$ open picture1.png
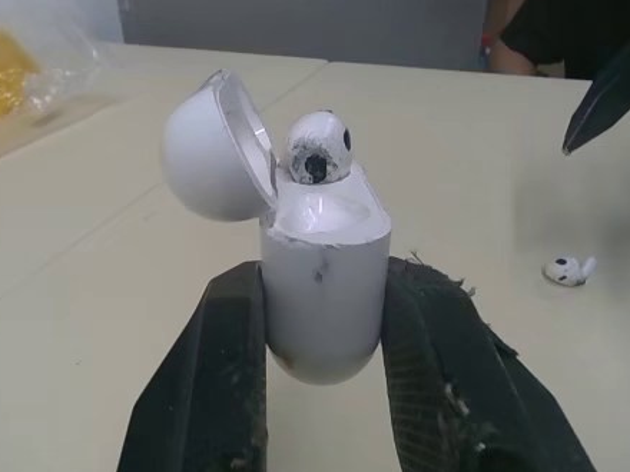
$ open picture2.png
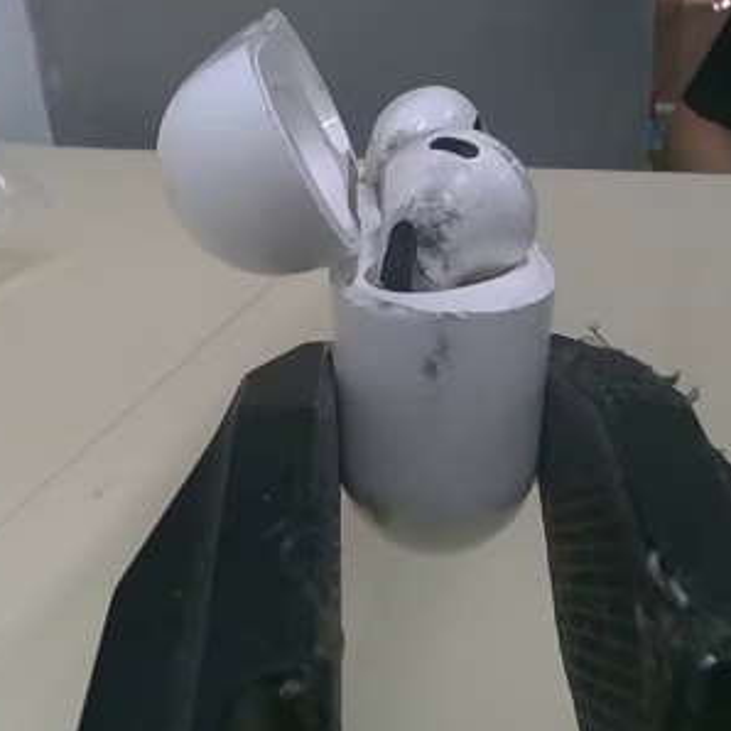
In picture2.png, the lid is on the left.
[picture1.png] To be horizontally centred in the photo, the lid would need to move right.
